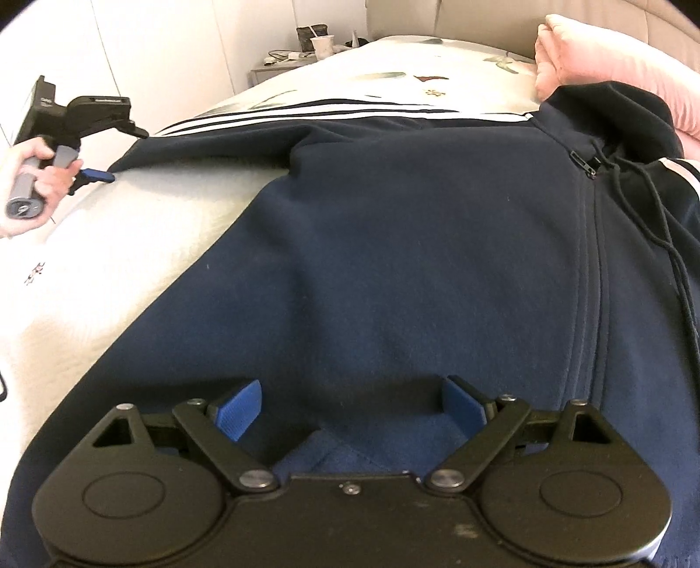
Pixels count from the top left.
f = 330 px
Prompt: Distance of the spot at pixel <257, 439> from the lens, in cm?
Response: Estimated at 12 cm.

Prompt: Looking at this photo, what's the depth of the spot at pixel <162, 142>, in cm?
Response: Looks like 32 cm.

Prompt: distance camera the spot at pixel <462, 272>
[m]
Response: It's roughly 0.17 m from the lens.

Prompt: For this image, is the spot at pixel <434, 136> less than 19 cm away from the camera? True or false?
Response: false

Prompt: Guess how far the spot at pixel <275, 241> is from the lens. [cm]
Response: The spot at pixel <275, 241> sits about 19 cm away.

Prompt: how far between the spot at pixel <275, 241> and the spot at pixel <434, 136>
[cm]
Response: Estimated: 18 cm.

